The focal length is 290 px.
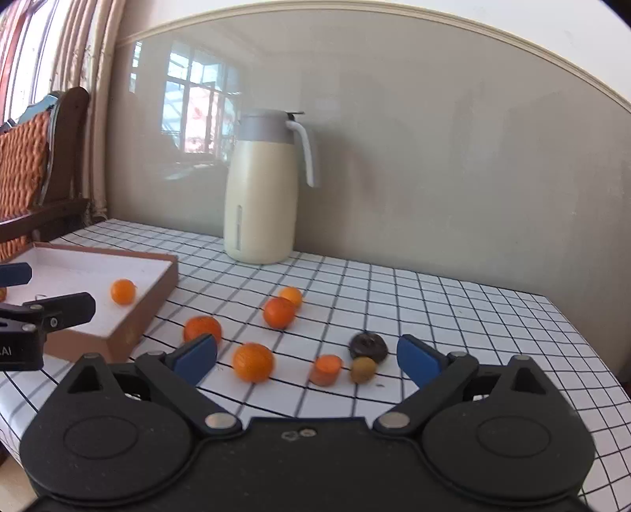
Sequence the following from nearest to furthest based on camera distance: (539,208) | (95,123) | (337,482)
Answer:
(337,482) < (539,208) < (95,123)

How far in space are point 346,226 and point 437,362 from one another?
52.5 cm

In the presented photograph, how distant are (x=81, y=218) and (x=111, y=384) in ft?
2.958

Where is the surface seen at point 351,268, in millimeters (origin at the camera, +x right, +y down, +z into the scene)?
(82, 1, 558)

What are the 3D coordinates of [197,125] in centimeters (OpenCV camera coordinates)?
(-26.3, -33.9, 60.6)

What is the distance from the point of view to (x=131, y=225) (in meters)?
0.671

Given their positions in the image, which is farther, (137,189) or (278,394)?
(137,189)

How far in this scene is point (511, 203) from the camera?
504 millimetres

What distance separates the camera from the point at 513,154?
46.9 centimetres

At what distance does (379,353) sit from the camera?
11.59 inches

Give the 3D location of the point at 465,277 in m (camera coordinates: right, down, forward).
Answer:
(0.343, 0.020, 0.579)

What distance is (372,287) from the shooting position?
0.487 metres

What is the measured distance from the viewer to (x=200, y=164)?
0.638 m

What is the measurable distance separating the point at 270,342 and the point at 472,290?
41.4cm

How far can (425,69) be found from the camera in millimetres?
458

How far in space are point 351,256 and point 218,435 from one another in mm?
587

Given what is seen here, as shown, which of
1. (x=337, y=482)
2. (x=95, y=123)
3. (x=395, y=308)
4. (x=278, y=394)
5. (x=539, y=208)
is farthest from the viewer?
(x=95, y=123)

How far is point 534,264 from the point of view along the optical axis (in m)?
0.526

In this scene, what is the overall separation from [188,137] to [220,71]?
7.03 inches

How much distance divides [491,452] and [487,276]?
63.6 centimetres

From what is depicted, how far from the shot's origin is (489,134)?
0.470 metres

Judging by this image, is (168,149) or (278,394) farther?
(168,149)

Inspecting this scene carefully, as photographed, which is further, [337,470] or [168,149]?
[168,149]
